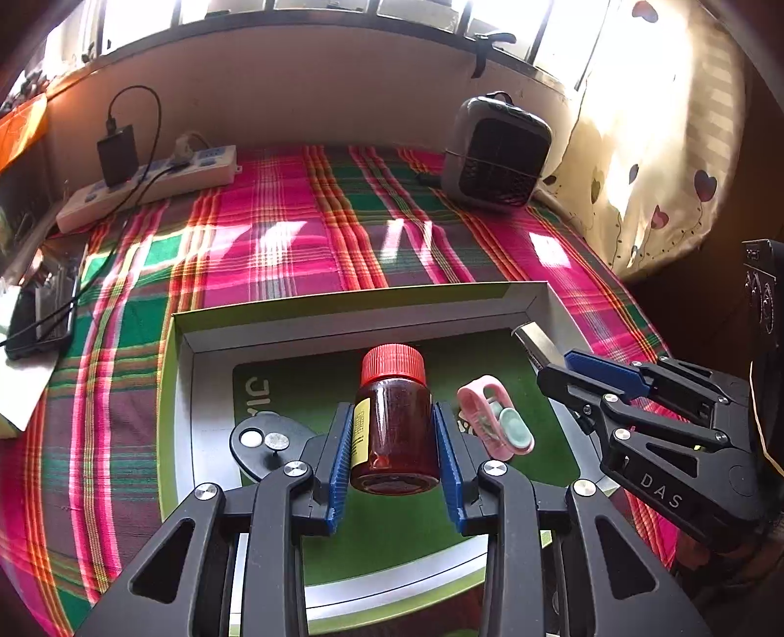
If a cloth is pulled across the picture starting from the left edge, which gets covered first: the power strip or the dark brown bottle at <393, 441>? the power strip
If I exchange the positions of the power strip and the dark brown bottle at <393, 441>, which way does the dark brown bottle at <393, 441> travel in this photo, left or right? left
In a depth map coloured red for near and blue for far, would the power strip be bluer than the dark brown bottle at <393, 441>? yes
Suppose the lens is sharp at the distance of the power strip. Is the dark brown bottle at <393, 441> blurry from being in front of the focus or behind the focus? in front of the focus
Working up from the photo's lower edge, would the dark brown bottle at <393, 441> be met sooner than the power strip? yes
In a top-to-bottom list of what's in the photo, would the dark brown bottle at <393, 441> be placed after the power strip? yes
